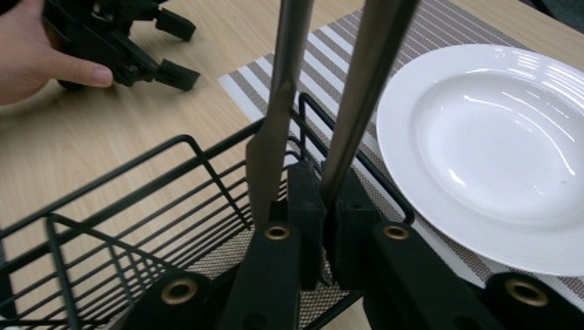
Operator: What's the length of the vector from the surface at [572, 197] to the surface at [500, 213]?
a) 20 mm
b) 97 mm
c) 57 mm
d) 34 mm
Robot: c
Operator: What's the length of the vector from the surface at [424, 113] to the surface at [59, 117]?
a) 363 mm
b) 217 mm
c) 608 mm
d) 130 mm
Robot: a
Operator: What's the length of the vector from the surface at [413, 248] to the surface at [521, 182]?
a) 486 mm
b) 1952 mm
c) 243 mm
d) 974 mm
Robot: c
